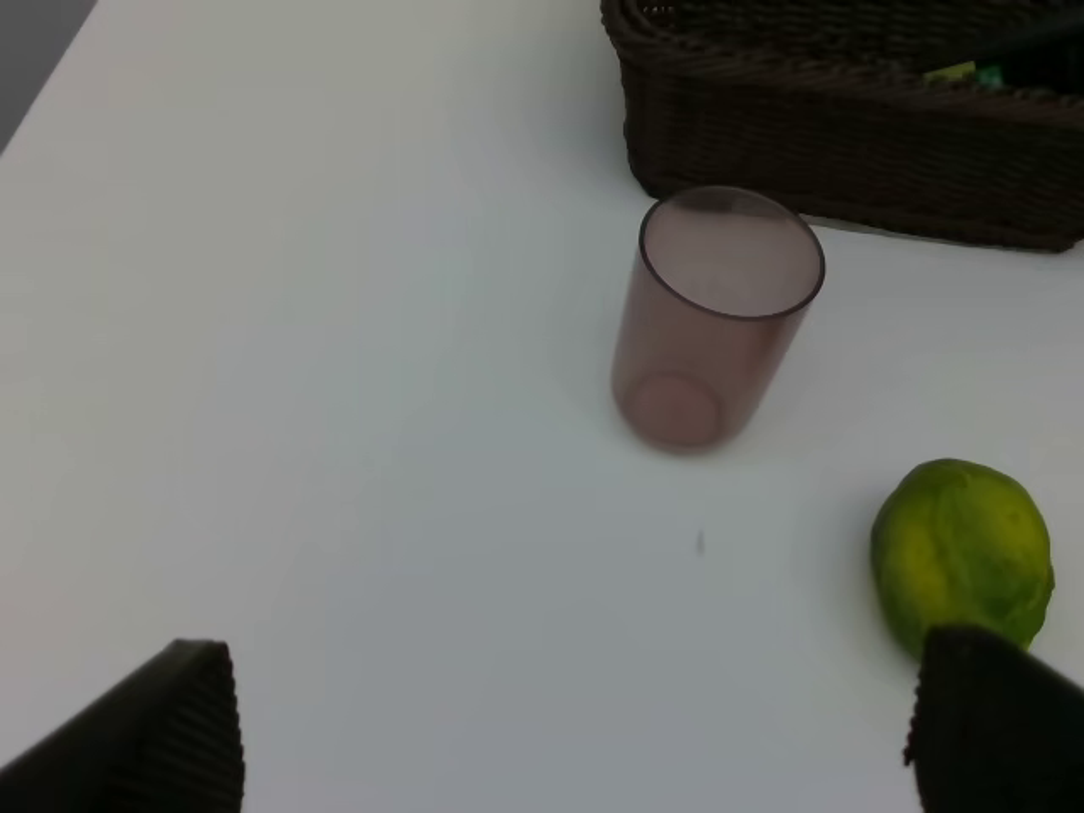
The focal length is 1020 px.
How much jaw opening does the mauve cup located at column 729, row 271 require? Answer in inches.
2.5
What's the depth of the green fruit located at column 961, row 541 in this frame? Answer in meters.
0.362
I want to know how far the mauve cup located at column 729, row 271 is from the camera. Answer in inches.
15.9
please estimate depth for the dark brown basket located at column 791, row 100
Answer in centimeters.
45.7
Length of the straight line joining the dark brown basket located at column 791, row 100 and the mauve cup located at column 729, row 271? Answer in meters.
0.105
